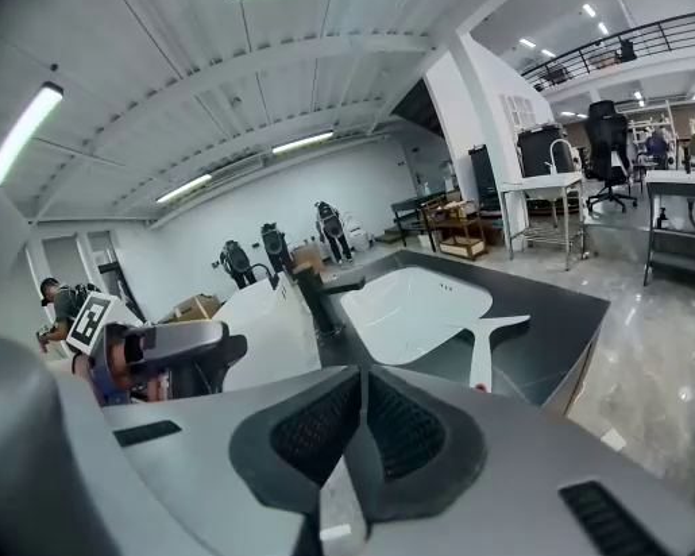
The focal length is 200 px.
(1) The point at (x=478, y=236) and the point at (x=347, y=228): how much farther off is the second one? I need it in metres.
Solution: 2.39
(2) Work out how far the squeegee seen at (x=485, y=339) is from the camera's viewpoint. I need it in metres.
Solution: 0.25
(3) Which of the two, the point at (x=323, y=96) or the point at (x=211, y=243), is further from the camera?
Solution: point at (x=211, y=243)
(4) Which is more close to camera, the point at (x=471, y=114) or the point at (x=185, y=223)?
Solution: point at (x=471, y=114)
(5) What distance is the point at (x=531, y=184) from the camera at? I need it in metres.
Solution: 1.37
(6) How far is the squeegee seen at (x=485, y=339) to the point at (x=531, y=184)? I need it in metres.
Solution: 2.11
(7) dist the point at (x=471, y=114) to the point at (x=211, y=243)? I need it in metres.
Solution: 5.66
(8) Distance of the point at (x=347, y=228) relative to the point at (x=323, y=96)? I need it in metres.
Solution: 2.75
